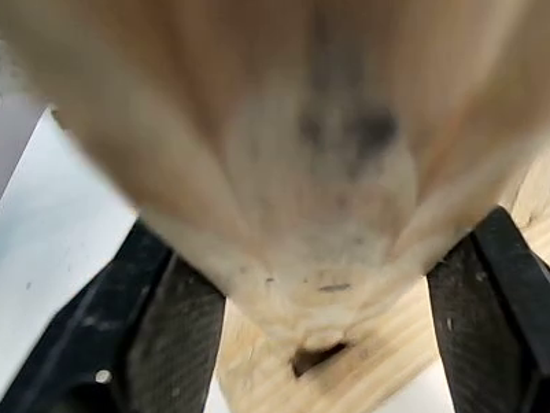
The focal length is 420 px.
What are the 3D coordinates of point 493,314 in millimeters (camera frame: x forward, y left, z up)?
(59, -32, -16)

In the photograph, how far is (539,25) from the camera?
41 mm

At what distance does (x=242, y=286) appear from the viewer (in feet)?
0.25

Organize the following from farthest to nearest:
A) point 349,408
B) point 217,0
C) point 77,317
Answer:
1. point 349,408
2. point 77,317
3. point 217,0

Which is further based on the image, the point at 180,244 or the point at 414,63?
the point at 180,244

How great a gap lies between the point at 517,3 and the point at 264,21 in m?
0.03

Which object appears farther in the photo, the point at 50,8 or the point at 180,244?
the point at 180,244

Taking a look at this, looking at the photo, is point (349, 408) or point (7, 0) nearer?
point (7, 0)

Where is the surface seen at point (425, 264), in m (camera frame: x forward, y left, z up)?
(0.075, -0.028, -0.011)

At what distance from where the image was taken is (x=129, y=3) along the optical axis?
0.142ft

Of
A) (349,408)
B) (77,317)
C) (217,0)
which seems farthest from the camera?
(349,408)

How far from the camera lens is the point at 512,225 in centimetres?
6.6

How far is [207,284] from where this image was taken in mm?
77

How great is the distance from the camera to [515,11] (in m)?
0.04

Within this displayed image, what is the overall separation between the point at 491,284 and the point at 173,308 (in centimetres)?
4.8

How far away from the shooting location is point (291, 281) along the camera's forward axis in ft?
0.24

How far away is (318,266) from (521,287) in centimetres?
3.0

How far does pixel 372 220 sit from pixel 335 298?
2.5 centimetres

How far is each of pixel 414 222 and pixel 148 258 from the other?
0.04 metres

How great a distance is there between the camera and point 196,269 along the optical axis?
0.07m

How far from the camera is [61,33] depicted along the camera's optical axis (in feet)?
0.15

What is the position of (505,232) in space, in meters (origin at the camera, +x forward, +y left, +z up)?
(0.065, -0.038, -0.004)

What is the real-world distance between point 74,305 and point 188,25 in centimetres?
4.4
